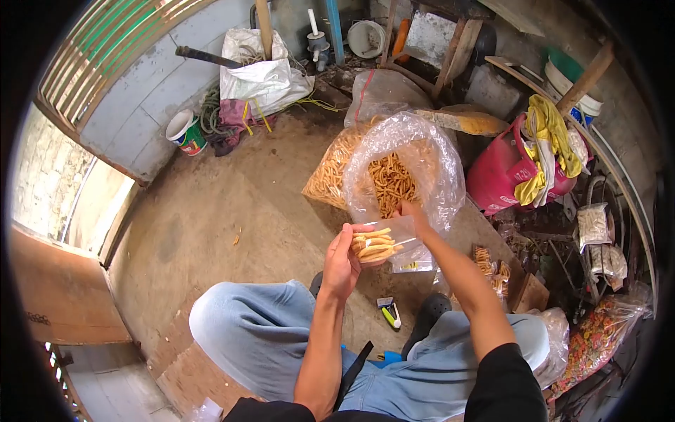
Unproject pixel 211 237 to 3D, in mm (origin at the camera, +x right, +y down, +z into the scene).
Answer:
(-542, 75, 792)

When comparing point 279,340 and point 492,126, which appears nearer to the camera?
point 279,340

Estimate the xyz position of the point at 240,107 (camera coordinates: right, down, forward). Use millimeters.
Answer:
(-425, -470, 752)

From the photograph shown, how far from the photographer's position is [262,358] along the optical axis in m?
0.26

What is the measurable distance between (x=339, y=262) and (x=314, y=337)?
142mm

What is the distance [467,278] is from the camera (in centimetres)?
31.9

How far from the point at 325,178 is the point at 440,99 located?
79.4 centimetres

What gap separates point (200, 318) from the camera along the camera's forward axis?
0.23 m

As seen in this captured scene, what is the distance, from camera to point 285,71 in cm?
73.8

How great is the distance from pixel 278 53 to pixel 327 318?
0.96 meters

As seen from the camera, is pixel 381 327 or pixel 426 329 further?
pixel 381 327

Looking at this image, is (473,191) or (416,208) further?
(473,191)

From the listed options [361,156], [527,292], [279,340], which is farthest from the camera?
[527,292]

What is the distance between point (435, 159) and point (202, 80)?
1.18m

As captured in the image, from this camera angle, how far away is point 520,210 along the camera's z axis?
2.514 ft

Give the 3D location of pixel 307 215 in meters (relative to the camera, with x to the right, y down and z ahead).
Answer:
(-0.120, -0.013, 0.775)

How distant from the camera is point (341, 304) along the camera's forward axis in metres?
0.35

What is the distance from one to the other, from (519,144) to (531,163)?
56mm

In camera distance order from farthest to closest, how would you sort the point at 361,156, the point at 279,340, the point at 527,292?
the point at 527,292 > the point at 361,156 > the point at 279,340

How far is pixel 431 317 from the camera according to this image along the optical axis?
0.59 metres

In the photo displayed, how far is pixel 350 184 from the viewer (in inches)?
20.85

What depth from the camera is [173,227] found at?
80.6cm

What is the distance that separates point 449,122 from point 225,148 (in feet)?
3.07
